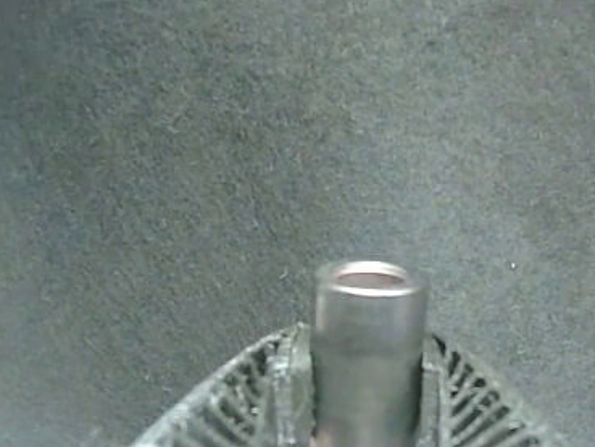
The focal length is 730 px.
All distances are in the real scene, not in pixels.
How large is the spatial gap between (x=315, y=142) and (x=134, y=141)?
0.059m

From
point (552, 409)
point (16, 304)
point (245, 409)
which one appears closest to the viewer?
point (245, 409)

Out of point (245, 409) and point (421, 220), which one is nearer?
point (245, 409)

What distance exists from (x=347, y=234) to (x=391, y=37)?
63mm

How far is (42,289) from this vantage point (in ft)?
0.816

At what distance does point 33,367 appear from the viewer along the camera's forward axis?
24.8 centimetres

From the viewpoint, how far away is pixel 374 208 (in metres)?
0.227

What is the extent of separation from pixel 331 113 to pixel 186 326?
0.082 m

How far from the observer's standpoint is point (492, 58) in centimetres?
22.1

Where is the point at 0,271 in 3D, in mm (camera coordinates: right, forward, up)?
(-97, 252, -16)

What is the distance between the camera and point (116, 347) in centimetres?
24.2

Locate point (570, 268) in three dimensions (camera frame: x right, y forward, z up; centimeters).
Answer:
(8.2, 21.3, -1.4)

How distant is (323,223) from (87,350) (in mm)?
87

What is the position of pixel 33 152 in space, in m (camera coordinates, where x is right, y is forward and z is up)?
(-0.086, 0.252, 0.023)

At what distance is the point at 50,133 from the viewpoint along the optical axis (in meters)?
0.251

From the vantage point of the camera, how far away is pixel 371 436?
123 millimetres

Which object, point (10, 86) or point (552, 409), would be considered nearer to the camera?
point (552, 409)

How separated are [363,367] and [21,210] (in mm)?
168

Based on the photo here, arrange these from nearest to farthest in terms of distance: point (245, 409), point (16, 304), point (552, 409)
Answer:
point (245, 409)
point (552, 409)
point (16, 304)

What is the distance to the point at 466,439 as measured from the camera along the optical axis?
10.0cm

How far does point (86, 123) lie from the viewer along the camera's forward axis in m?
0.249

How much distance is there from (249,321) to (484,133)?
0.310 ft

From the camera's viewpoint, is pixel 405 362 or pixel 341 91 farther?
pixel 341 91
